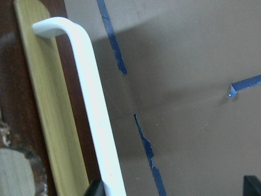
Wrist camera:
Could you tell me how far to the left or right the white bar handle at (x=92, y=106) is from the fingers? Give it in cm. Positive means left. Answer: +5.0
